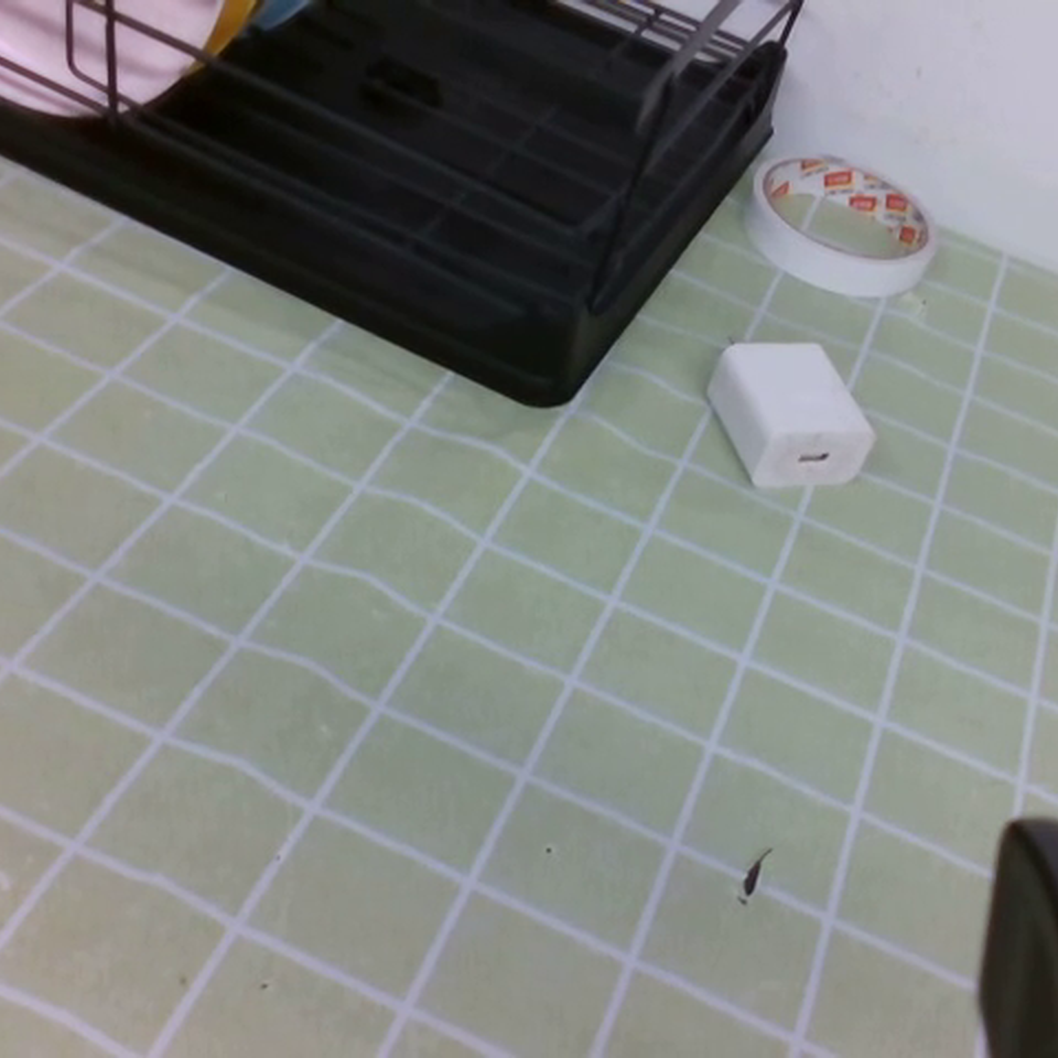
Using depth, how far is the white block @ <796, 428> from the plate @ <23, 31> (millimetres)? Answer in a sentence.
It comes to 331 millimeters.

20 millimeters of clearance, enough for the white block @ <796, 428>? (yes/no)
No.

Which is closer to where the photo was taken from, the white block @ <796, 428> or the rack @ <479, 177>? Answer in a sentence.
It looks like the white block is nearer.

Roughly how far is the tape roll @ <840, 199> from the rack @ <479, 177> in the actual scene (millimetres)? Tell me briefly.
Roughly 191 millimeters.

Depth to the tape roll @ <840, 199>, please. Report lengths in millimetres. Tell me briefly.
Estimated at 668 millimeters.

